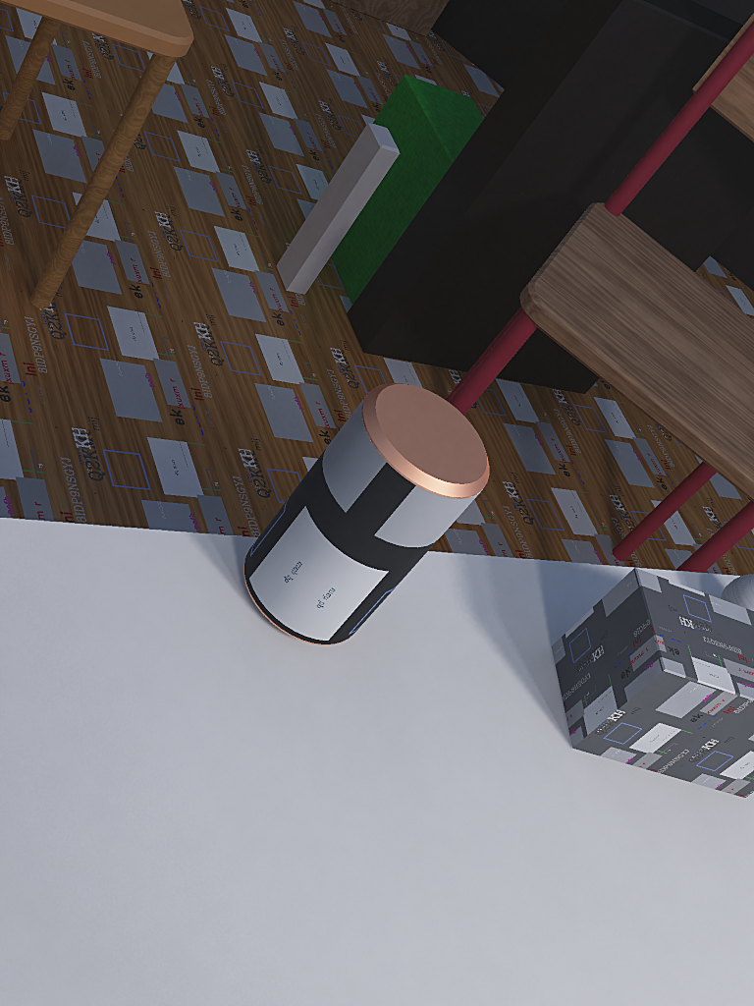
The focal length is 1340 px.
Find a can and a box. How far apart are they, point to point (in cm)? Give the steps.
Can: at (365, 513), depth ≈ 58.0 cm
Box: at (663, 682), depth ≈ 65.6 cm
Offset in the image plane ≈ 16.8 cm
Depth offset = 65.6 - 58.0 = 7.6 cm
Distance = √(offset in the image plane² + depth offset²) = √(16.8² + 7.6²) = 18.4 cm
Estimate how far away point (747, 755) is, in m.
0.711
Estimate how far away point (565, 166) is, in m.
2.045
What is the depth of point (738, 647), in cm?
69.6
